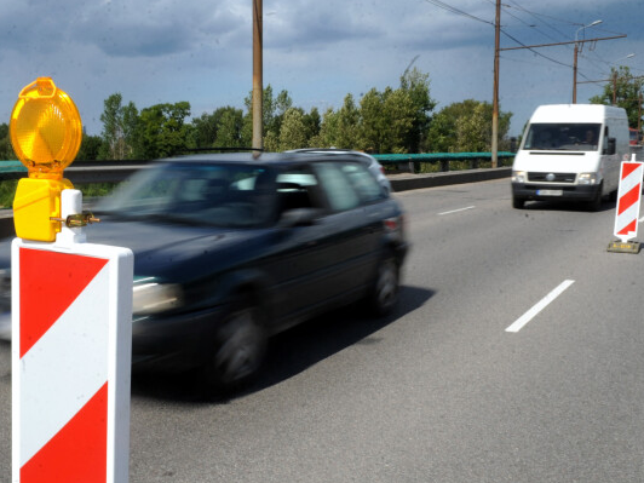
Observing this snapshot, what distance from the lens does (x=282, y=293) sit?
5098 millimetres

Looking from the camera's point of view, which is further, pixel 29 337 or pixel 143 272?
pixel 143 272

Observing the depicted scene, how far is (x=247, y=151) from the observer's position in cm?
682

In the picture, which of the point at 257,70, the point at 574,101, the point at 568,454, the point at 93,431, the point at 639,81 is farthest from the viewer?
the point at 639,81

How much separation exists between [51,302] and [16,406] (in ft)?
1.08

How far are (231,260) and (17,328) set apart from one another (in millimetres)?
2708

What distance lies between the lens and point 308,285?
5409 millimetres

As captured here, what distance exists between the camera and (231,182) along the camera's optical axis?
549 cm

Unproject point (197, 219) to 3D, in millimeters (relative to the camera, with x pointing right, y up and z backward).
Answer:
(-863, 152, -5175)

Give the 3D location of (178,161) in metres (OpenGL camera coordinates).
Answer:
(-1.15, 0.64, -5.96)

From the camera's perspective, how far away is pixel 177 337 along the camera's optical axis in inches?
165

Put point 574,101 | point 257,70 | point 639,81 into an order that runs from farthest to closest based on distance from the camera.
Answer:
1. point 639,81
2. point 574,101
3. point 257,70

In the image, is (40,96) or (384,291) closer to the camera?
(40,96)

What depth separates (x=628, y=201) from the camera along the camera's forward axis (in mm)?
11128

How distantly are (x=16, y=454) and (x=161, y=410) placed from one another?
2.44 meters

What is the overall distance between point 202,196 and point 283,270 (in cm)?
88

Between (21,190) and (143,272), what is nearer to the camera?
(21,190)

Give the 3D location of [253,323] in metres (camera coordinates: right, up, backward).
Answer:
(-0.44, -0.53, -4.82)

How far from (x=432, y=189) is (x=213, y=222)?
2185 cm

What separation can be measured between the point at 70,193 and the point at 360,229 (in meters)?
4.50

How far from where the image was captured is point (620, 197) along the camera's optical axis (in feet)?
36.5

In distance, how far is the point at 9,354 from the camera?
4.74m

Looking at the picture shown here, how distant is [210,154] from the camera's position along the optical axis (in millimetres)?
6425
